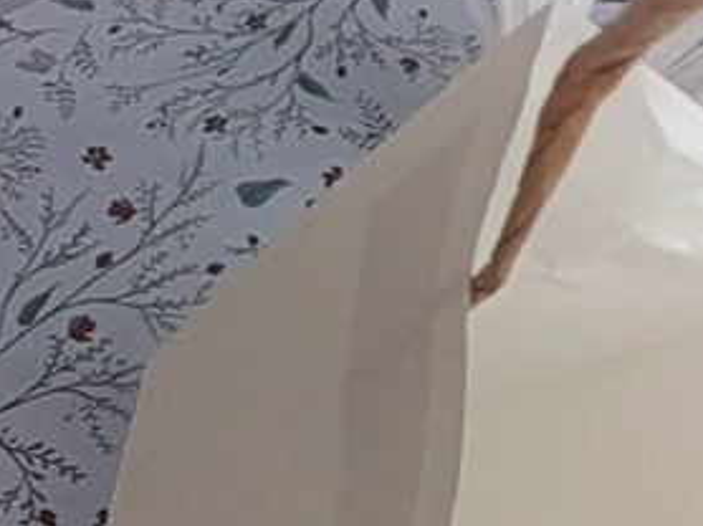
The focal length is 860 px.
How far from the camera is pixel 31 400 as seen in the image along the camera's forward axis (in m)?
0.418

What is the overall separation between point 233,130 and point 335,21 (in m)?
0.116

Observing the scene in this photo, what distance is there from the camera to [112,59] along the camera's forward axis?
0.525 meters

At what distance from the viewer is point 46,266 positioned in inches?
17.85

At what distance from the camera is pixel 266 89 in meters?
0.533

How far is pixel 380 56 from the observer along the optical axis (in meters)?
0.561

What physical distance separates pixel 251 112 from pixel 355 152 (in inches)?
2.70

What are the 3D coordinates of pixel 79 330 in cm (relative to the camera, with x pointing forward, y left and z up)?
(44.0, 14.4, -3.5)

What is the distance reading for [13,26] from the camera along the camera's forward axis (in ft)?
1.729

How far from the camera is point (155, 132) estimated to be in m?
0.504

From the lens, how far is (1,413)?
1.354ft

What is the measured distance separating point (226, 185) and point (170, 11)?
0.471 ft

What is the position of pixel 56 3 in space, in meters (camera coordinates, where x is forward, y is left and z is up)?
(0.542, 0.200, 0.173)

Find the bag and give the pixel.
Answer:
[623,494]
